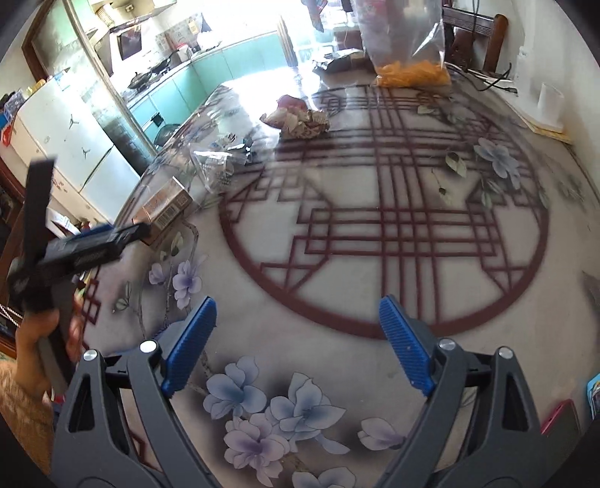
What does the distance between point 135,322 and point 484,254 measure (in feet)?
1.16

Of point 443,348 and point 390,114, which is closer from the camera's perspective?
point 443,348

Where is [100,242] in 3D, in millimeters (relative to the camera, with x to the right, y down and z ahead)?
(-161, 6, 136)

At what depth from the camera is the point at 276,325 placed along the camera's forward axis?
168mm

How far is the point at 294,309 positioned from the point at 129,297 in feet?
0.68

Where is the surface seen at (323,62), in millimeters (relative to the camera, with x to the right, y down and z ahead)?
(57, -398, 421)

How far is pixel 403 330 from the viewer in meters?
0.09

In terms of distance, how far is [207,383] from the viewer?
150 millimetres

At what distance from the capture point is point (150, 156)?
153.0 cm

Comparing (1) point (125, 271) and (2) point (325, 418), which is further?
(1) point (125, 271)

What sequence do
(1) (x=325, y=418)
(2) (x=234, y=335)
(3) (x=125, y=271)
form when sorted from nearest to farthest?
(1) (x=325, y=418) < (2) (x=234, y=335) < (3) (x=125, y=271)

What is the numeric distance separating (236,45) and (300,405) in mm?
2786

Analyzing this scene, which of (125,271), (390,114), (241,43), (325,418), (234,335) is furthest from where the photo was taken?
(241,43)

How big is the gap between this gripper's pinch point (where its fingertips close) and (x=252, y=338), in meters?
0.07

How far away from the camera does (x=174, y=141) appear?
421 mm

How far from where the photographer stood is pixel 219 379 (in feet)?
0.49

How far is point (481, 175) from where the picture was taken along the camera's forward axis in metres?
0.19

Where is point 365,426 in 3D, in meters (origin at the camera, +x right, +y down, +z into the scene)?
(0.045, 0.128, 0.111)

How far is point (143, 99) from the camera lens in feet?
4.71

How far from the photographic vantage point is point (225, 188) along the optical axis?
0.892 feet

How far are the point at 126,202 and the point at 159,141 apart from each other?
1.73 meters

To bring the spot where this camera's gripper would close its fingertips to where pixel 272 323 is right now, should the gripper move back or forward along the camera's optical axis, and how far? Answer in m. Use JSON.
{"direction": "forward", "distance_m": 0.040}

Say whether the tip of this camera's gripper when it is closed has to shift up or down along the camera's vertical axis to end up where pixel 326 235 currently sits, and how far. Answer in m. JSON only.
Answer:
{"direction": "up", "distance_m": 0.036}

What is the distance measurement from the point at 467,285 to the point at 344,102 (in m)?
0.32

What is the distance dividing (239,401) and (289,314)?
0.08 m

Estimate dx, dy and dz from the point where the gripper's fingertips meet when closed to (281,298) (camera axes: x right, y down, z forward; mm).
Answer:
(-15, 14, 50)

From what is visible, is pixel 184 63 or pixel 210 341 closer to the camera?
pixel 210 341
